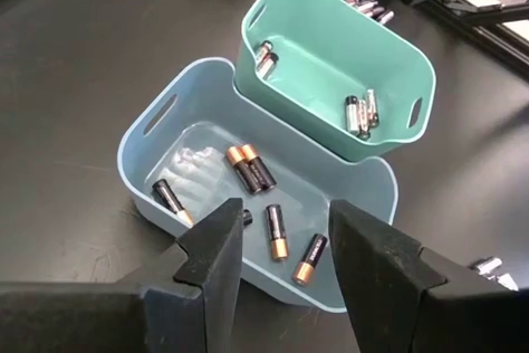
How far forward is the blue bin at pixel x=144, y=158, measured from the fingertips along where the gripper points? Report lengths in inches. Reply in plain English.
Along where the gripper points, the separation between its tips and the blue bin at pixel x=144, y=158 is 6.8 in.
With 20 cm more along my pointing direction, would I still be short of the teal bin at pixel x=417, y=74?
Yes
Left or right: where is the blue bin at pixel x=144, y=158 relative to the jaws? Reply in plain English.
To line up with the blue bin at pixel x=144, y=158, the gripper must shift left.
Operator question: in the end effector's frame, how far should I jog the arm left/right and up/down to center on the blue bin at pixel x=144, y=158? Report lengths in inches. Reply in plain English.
Aligning the claw with the blue bin at pixel x=144, y=158 in the gripper frame takes 3.8 in to the left and 1.8 in down.
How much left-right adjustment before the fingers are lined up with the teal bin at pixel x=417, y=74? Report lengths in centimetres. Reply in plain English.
The horizontal offset in the image from the tool tip to the teal bin at pixel x=417, y=74 is 17.3 cm to the right.
